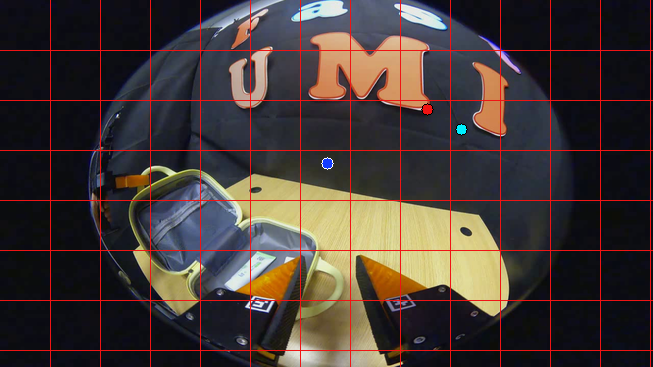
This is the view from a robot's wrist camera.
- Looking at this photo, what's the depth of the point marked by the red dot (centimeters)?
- ~34.7 cm.
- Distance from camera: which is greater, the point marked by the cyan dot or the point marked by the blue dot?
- The point marked by the blue dot.
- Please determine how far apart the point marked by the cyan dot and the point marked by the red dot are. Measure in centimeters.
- ~12.7 cm.
